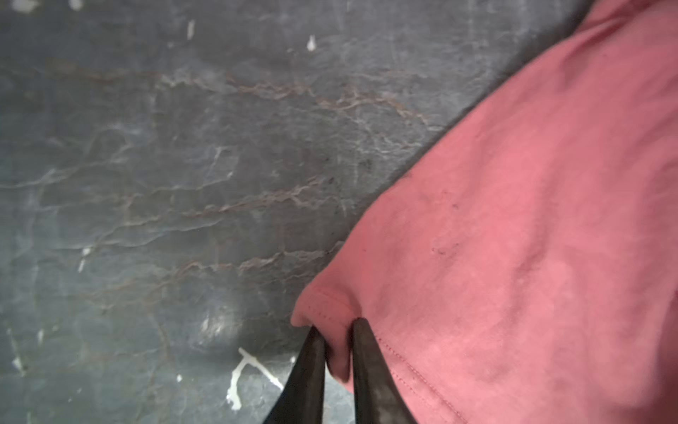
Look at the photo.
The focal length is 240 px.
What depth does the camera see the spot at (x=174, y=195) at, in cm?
About 8.3 centimeters.

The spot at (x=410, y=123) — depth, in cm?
About 9.0 centimeters.

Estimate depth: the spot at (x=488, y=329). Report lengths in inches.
About 3.9 inches.

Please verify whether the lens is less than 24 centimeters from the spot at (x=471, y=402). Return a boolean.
True

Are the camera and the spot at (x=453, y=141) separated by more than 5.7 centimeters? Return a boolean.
True

